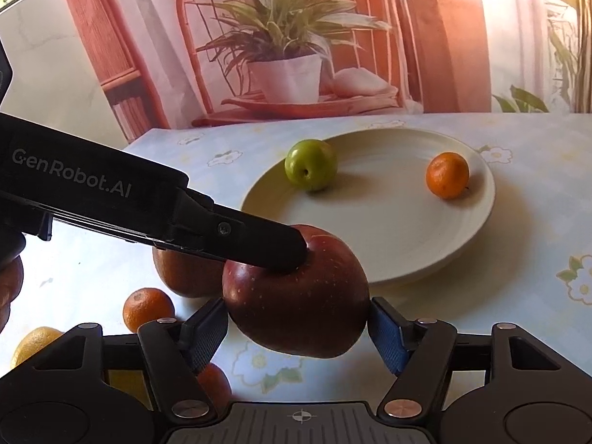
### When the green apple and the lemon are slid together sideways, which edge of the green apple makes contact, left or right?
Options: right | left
left

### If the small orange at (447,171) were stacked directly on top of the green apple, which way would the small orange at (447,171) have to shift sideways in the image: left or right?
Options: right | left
left

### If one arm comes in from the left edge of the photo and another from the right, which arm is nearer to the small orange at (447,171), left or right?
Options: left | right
right

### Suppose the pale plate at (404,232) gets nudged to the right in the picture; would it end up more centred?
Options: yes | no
no

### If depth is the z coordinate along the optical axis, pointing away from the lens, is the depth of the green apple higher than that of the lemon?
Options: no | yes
yes

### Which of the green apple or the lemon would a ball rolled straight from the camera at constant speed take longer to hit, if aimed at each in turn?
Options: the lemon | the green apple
the green apple

